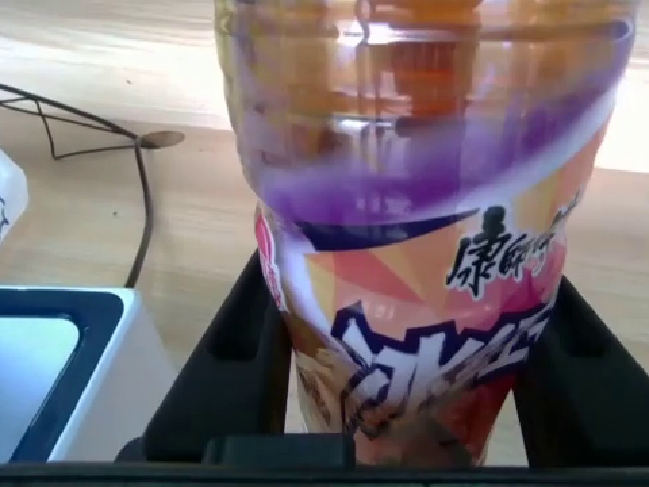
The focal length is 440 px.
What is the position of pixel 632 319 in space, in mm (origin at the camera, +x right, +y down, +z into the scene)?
(174, 43, 235)

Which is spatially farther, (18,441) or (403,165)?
(18,441)

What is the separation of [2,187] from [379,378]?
0.334m

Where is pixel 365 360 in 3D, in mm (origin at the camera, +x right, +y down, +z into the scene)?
(7, 20, 76)

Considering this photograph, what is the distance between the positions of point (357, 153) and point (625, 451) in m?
0.057

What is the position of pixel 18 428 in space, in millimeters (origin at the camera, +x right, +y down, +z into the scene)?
(-88, 53, 135)

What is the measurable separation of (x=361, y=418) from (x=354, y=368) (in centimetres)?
1.4

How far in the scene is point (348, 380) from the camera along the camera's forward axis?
0.081 metres

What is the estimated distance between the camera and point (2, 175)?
0.322 meters

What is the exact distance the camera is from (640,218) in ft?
1.024

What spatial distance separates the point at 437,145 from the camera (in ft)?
0.184

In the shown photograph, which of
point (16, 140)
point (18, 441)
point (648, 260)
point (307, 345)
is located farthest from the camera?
point (16, 140)

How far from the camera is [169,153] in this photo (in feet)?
1.417

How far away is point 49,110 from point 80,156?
0.093m

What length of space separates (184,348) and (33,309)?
83 mm

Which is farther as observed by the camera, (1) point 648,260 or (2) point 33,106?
(2) point 33,106

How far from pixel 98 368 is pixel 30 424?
2.1cm

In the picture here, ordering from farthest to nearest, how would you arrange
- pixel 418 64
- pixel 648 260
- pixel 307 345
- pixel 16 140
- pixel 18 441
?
pixel 16 140
pixel 648 260
pixel 18 441
pixel 307 345
pixel 418 64

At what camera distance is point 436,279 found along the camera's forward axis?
0.066m

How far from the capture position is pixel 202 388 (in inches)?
3.00

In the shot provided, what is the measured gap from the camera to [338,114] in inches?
2.28

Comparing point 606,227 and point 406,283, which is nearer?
point 406,283

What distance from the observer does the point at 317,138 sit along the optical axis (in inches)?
2.39
